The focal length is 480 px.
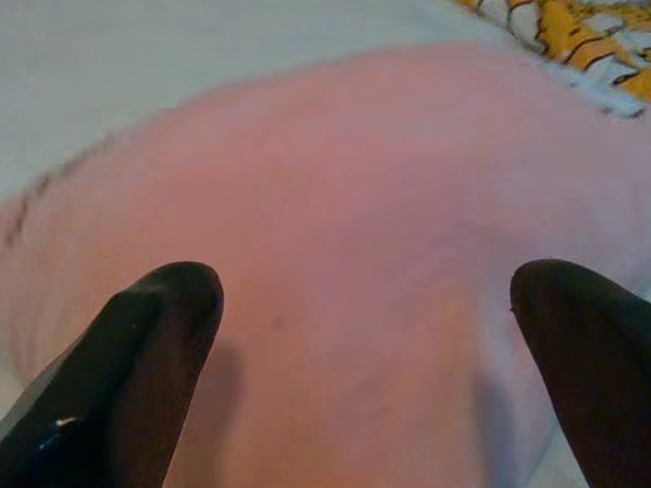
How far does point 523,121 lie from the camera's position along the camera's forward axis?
0.195 meters

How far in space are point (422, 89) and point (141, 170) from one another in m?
0.116

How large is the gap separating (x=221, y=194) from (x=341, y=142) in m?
0.044

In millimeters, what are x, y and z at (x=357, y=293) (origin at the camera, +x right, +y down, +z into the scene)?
(9, 14, 133)

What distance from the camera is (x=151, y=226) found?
0.511 feet

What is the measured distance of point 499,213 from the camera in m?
0.157

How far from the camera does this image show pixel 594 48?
23.58 inches

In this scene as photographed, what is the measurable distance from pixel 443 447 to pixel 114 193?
0.137 meters

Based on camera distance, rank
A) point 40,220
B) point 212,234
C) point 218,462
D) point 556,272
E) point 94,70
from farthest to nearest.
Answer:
point 94,70
point 40,220
point 212,234
point 218,462
point 556,272

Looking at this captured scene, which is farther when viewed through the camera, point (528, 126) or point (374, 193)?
point (528, 126)

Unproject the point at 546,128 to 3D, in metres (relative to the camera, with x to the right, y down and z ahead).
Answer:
(0.093, -0.049, 0.198)

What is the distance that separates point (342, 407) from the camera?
4.77 inches

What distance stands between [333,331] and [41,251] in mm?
119

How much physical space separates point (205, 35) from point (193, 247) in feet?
1.676

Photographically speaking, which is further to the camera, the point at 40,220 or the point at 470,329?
the point at 40,220

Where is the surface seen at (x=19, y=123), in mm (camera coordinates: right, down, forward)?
(-250, -99, 390)

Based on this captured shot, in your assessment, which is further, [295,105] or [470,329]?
[295,105]

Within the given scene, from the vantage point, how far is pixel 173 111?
0.665ft

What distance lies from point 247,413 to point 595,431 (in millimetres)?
80

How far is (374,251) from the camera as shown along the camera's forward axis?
0.139m

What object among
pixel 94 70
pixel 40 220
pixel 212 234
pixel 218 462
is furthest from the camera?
pixel 94 70

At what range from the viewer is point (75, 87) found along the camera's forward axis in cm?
44.6

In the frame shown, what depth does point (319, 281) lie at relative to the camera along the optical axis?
0.135 m
